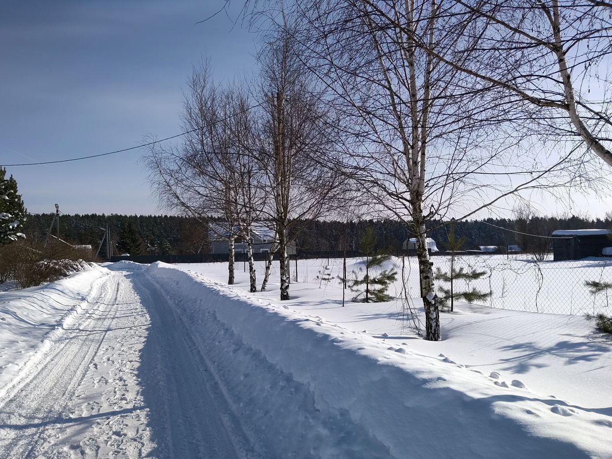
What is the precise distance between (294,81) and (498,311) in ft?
26.7

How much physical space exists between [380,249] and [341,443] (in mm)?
10989

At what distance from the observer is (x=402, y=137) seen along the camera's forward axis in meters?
6.28

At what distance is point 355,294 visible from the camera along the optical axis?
14.9 metres

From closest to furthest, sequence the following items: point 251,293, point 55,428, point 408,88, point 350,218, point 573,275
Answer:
point 55,428, point 408,88, point 350,218, point 251,293, point 573,275

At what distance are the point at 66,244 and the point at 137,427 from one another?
25348 mm

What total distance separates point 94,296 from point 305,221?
9.36m

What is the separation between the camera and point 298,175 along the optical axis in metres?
8.86

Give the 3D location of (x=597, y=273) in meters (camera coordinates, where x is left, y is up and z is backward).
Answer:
(-15.12, -2.28, -19.51)

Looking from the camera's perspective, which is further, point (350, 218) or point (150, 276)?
point (150, 276)

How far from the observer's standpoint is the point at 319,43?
154 inches

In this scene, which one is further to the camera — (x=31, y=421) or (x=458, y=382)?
(x=31, y=421)

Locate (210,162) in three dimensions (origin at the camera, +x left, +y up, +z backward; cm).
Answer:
(345, 242, -1369)

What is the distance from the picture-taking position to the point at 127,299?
1450cm

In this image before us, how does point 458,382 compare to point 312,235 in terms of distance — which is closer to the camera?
point 458,382

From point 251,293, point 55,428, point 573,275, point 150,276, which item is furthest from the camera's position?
point 150,276

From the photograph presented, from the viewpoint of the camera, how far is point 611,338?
7.15m

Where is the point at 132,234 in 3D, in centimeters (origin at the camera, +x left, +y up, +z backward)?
(3355, -93, -7299)

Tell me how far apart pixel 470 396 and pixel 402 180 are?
4173 mm

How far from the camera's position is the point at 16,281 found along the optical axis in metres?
20.8

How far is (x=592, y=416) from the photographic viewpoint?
2.83m

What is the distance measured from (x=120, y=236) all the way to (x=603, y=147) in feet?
267

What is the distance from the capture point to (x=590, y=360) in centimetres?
582
